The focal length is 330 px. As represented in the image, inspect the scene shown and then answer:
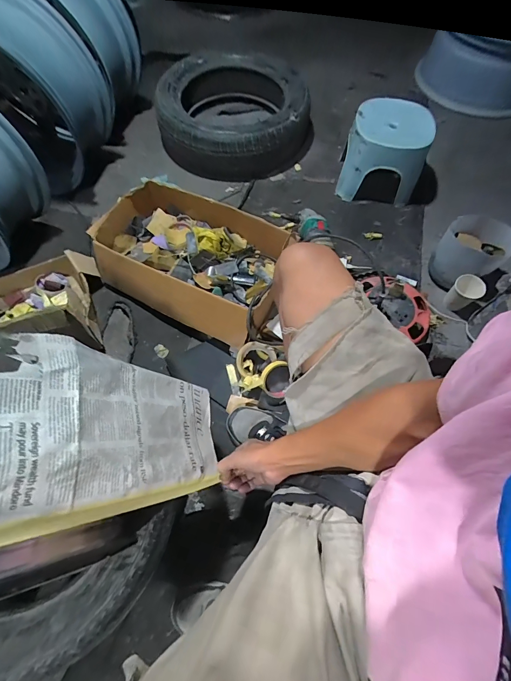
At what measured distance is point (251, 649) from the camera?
0.321 metres

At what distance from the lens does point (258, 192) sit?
1126 millimetres

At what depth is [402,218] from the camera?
3.403ft

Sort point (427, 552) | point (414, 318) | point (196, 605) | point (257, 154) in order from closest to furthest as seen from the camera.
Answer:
point (427, 552), point (196, 605), point (414, 318), point (257, 154)

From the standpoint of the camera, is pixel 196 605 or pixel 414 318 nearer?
pixel 196 605

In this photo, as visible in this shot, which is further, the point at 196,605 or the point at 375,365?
the point at 196,605

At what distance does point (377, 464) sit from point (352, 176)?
87.3 cm

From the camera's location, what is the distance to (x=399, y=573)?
30.5 centimetres

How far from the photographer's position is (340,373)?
1.538 ft

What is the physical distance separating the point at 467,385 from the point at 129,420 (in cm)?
39.4

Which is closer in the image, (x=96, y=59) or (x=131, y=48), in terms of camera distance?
(x=96, y=59)

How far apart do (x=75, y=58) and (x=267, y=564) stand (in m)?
1.226

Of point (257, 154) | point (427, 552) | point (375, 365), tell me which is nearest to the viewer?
point (427, 552)

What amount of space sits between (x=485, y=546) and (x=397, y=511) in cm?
8.6

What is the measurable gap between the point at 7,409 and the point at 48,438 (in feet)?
0.158

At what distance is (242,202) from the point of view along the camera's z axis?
1.092m

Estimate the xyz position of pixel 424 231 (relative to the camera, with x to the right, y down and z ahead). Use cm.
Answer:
(51.1, -32.8, 100.5)

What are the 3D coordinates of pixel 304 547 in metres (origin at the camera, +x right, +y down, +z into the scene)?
(0.057, 0.240, 0.386)

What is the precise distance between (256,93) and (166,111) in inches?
13.68

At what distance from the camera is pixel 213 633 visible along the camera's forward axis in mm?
327

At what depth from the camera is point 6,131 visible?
0.766 m

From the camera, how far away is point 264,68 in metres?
1.118

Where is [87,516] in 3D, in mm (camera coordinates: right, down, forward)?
(-185, 194, 366)
